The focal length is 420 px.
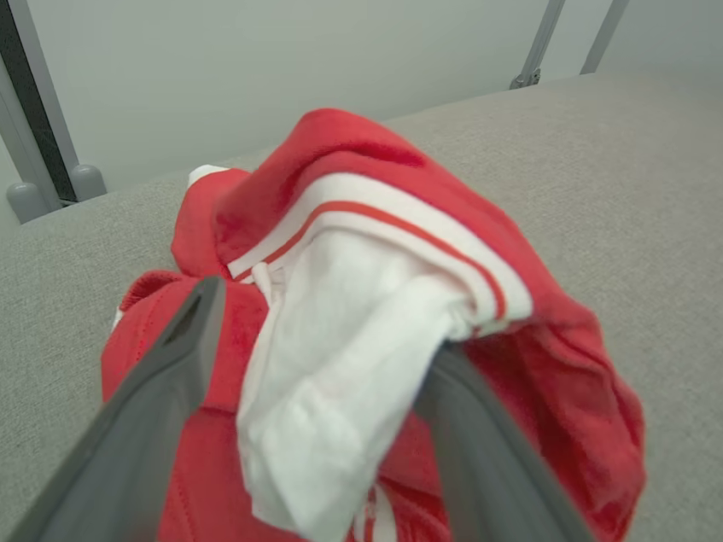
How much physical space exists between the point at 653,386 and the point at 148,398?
263mm

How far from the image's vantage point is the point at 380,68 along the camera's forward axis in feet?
2.523

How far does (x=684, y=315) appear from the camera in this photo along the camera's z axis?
28.4 centimetres

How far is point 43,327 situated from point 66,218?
117 millimetres

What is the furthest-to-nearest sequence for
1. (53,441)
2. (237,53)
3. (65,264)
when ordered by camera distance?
(237,53) > (65,264) > (53,441)

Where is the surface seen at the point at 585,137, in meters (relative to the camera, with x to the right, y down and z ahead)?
(0.227, -0.136, 0.447)

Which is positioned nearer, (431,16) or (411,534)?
(411,534)

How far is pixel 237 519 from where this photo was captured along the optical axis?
13.6 cm

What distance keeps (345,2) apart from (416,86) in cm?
27.2

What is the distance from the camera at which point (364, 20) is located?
678 millimetres

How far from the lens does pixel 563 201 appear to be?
13.89 inches

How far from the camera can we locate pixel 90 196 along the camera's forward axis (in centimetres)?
54.2

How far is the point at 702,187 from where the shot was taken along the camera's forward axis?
412mm

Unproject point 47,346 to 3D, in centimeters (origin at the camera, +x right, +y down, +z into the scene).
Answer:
(-17.9, 4.3, 21.5)

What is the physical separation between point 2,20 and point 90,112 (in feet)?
0.421

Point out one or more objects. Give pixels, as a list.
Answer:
- clothing [365,323]

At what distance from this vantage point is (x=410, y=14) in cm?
73.6

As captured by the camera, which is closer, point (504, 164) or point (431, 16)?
point (504, 164)
